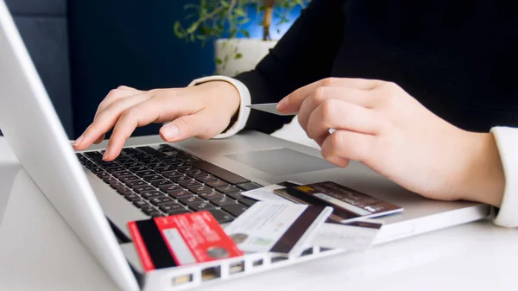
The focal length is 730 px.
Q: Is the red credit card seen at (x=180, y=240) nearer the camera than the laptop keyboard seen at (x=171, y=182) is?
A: yes
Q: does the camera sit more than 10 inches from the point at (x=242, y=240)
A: yes
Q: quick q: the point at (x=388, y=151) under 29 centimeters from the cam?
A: no
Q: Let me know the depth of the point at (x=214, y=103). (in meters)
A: 0.959 meters
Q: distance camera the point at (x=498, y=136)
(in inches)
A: 27.1 inches
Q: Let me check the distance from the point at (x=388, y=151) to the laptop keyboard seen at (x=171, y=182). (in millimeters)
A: 221 millimeters
